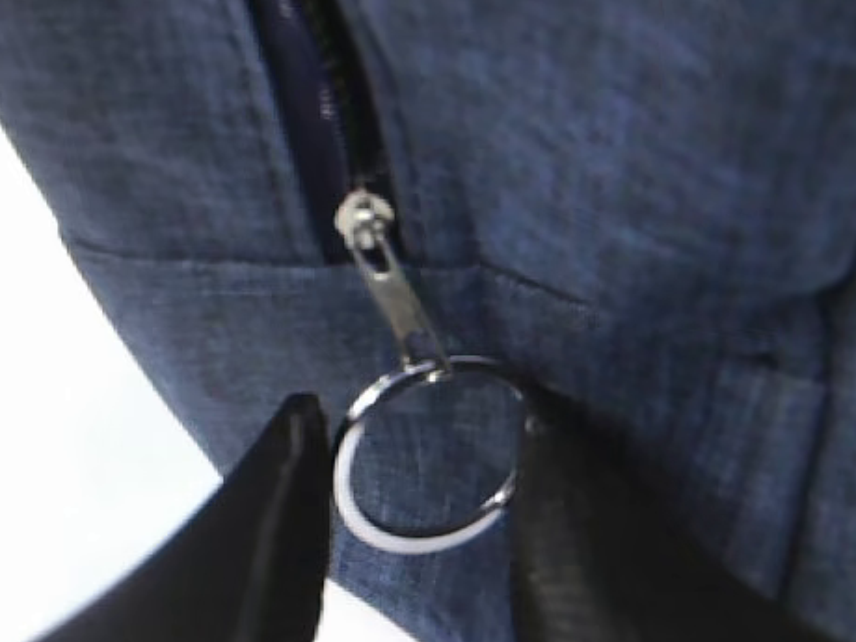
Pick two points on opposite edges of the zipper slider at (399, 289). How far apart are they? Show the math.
True size ~ 2.5 cm
Endpoints: (352, 193), (443, 376)
Size in pixels = sqrt((443 - 352)**2 + (376 - 193)**2) = 204 px
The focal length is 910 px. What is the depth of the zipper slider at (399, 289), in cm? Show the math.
Distance from the camera = focal length * true size / size in pixels = 910 * 2.5 / 204 = 11.2 cm
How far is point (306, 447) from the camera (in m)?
0.10
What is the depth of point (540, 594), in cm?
10.2
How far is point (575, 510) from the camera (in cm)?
9.0
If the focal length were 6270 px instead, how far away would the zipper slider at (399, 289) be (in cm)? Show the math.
Distance from the camera = focal length * true size / size in pixels = 6270 * 2.5 / 204 = 76.8 cm
